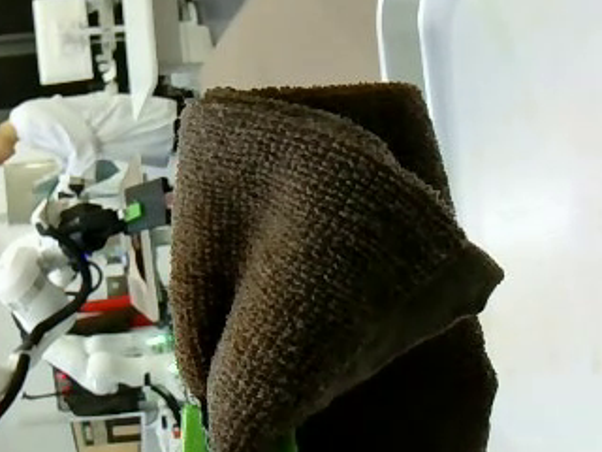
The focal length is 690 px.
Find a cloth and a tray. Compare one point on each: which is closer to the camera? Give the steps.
Cloth: at (332, 285), depth ≈ 12.3 cm
Tray: at (570, 17), depth ≈ 29.9 cm
Compare the depths: 12.3 < 29.9
Answer: cloth
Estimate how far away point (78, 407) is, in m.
3.219
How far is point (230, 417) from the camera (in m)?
0.126
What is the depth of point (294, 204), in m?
0.130
